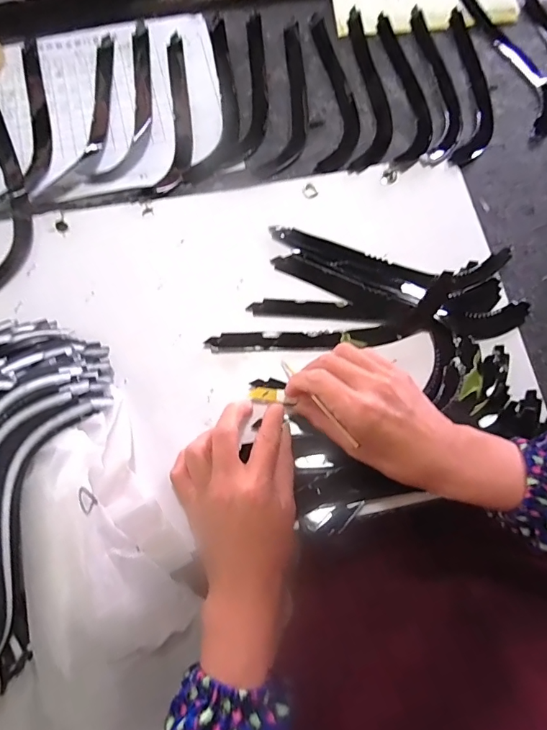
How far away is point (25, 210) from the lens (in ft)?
1.34

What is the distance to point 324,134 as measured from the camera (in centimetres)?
45.2

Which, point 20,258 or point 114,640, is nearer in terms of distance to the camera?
point 114,640

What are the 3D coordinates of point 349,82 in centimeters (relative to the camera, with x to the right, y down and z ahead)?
(8.3, -30.7, 47.1)

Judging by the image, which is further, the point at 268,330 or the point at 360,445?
the point at 268,330

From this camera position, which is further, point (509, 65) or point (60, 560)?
point (509, 65)

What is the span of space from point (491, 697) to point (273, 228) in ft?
1.37

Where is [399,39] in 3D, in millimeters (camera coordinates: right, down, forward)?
(145, -373, 496)

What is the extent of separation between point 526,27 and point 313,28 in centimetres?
24.9

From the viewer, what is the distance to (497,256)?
1.328 ft

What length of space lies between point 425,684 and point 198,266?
40.9 cm

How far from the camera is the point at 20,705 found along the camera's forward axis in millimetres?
333

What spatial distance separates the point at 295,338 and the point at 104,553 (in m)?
0.22

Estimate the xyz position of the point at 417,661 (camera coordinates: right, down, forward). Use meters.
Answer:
(0.127, 0.262, 0.383)

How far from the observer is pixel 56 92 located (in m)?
0.46

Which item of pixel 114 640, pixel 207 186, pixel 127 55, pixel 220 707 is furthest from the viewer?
pixel 127 55

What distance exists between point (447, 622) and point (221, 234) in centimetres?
42.3

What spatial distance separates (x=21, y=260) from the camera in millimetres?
397

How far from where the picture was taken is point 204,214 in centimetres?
41.7

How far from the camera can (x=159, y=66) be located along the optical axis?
18.55 inches

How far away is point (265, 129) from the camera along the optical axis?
453 millimetres

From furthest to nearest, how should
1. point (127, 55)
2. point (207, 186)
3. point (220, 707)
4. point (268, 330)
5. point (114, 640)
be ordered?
point (127, 55) → point (207, 186) → point (268, 330) → point (114, 640) → point (220, 707)

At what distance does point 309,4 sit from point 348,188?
25.4cm
